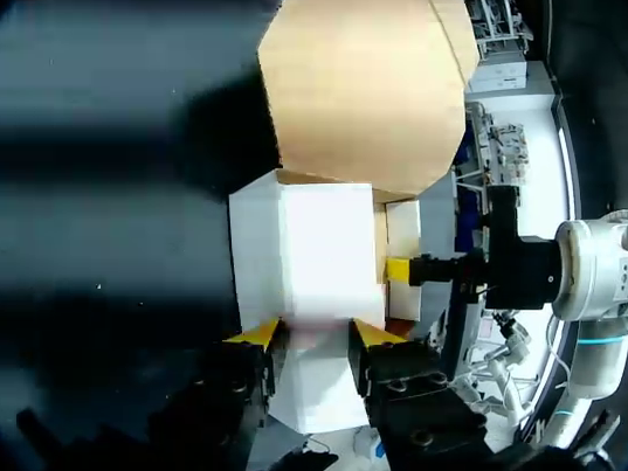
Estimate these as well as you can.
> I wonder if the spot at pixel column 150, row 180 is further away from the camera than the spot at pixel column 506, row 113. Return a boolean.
False
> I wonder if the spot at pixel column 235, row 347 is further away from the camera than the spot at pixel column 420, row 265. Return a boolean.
False
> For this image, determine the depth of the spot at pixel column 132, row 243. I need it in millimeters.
90 millimetres
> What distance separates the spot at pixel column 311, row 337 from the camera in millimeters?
112 millimetres
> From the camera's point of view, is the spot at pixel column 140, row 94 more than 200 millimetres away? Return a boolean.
False
